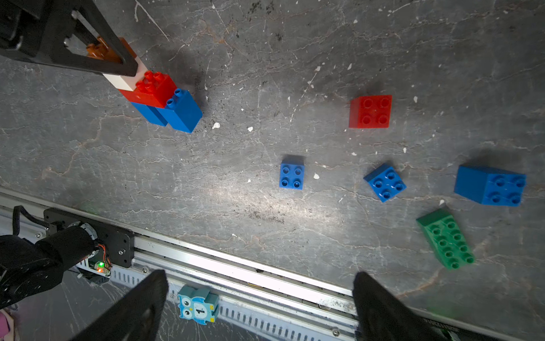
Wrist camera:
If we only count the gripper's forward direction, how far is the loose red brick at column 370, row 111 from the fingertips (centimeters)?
14.9 cm forward.
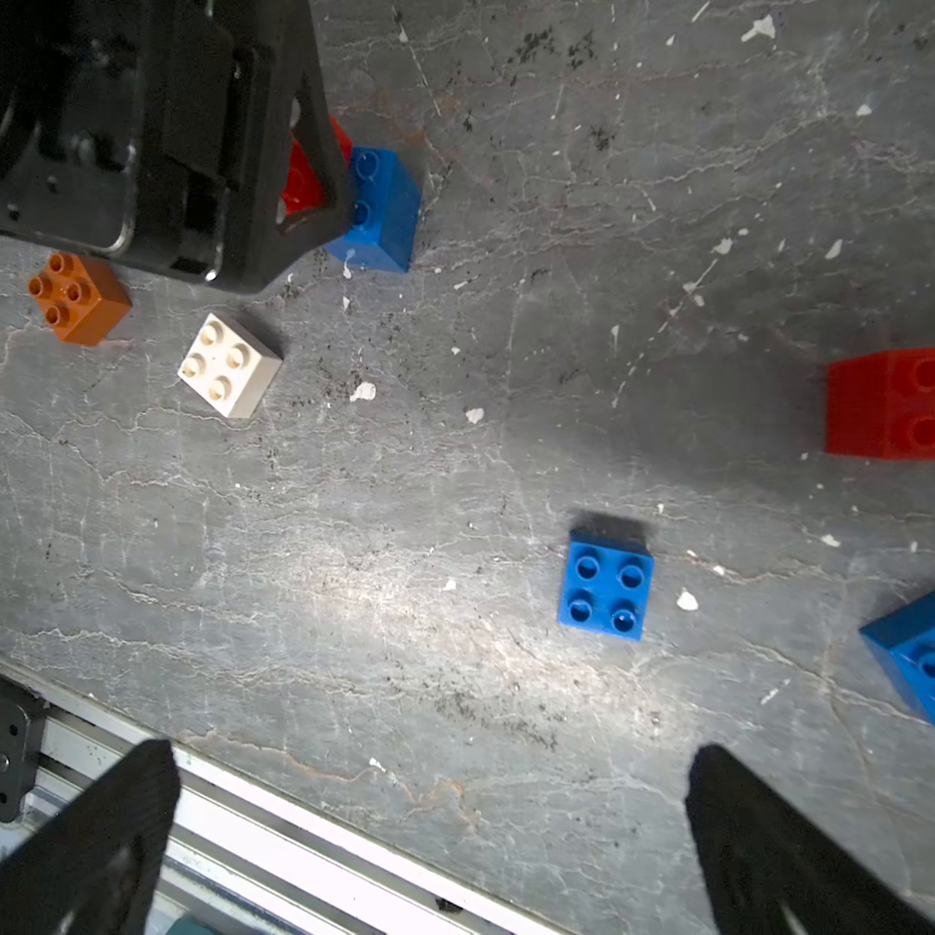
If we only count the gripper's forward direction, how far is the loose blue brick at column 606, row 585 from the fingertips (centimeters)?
9.9 cm forward.
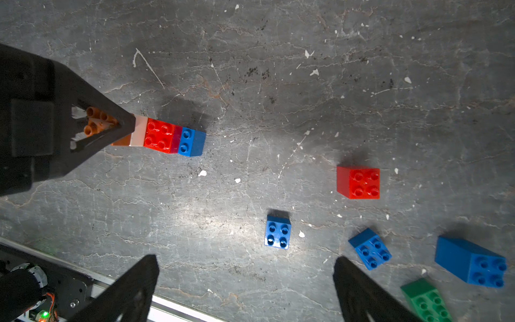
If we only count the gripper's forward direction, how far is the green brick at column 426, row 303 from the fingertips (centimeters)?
6.3 cm forward.
